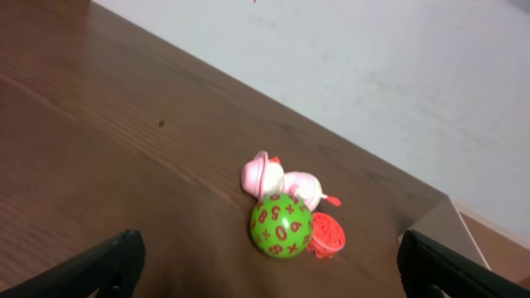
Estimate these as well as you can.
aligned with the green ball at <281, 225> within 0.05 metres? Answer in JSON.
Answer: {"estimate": false}
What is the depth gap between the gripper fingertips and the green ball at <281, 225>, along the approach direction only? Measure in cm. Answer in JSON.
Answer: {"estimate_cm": 12.5}
